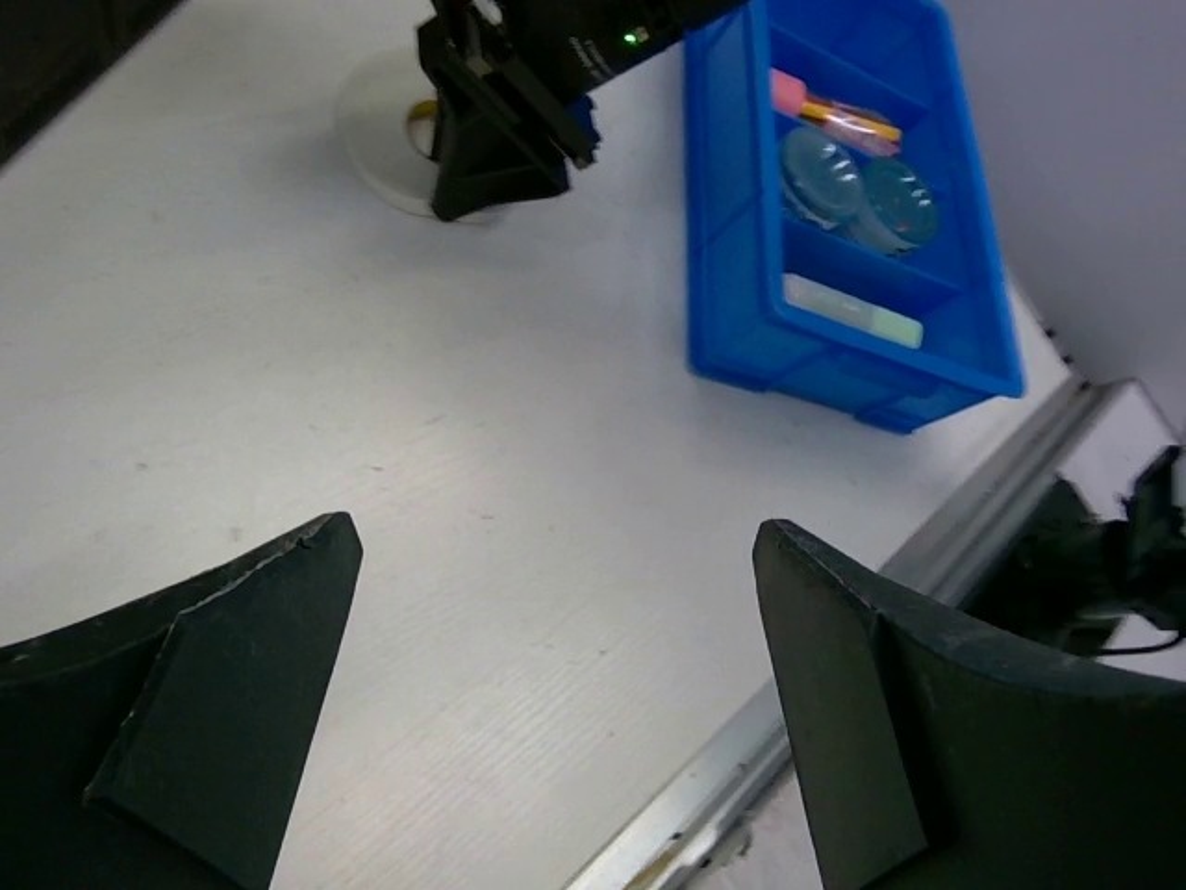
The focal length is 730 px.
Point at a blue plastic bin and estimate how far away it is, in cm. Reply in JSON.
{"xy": [871, 54], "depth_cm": 58.9}
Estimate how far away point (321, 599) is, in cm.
13.3
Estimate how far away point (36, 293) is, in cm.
29.5
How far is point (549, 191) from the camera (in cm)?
36.4
